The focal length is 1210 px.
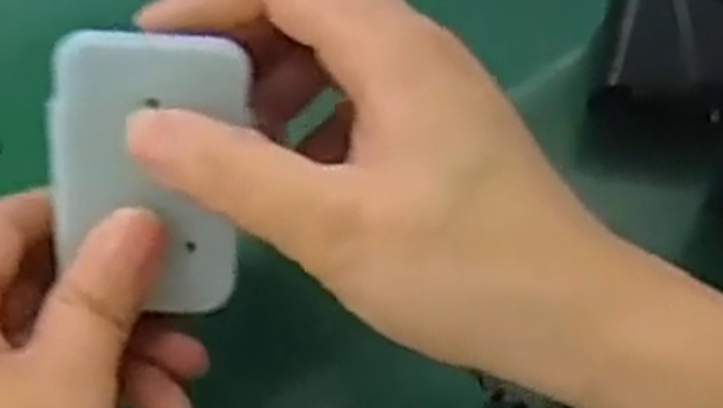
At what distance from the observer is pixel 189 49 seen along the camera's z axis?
275mm

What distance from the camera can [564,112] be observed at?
15.83 inches

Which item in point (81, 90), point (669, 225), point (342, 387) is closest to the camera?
point (81, 90)

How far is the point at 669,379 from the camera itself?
0.249 m

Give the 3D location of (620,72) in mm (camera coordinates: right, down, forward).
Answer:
(81, -41, 377)

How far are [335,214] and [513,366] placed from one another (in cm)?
5.0

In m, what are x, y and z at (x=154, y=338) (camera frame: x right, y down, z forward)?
(-0.051, 0.034, 0.300)

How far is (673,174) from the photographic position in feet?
1.294

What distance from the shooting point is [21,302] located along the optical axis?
28.6 centimetres

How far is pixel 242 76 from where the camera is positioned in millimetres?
277

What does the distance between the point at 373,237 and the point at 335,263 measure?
0.011m

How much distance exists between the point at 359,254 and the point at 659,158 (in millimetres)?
174

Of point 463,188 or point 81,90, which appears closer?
point 463,188

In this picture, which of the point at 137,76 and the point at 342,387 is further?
the point at 342,387

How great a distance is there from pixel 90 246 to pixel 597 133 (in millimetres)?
188

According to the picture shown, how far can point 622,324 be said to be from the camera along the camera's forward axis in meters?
0.247

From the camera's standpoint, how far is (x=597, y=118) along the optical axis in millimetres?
400

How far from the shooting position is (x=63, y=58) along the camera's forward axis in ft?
0.889

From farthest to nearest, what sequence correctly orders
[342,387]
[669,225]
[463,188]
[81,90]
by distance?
[669,225]
[342,387]
[81,90]
[463,188]

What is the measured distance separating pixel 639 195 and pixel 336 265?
17.3 centimetres

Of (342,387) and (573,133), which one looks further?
(573,133)

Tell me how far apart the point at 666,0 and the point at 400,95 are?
0.146m

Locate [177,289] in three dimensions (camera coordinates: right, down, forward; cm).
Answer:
(-4.5, 2.1, 29.4)
